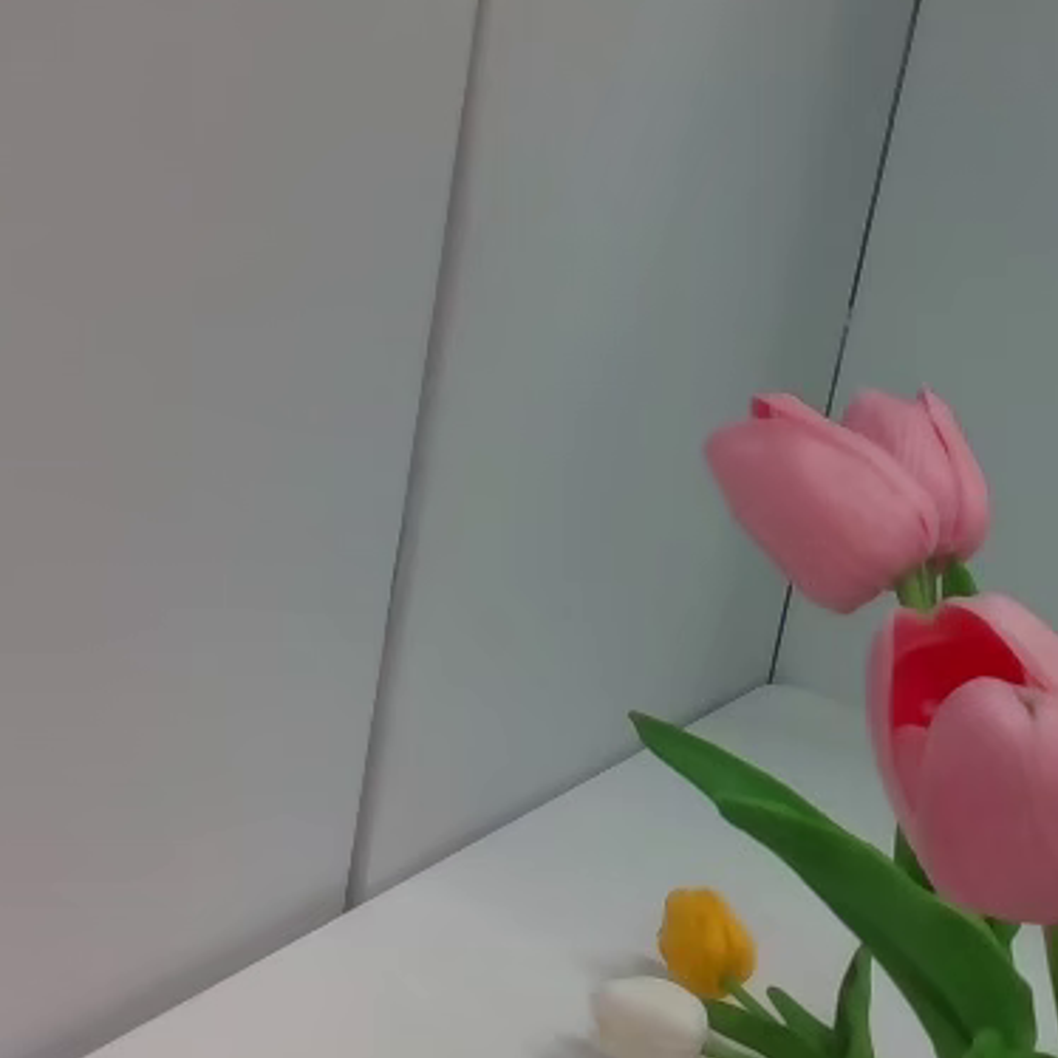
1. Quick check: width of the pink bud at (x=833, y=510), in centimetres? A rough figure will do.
My estimate is 3 cm.
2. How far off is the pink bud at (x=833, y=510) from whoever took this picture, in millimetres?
322 mm from the camera.
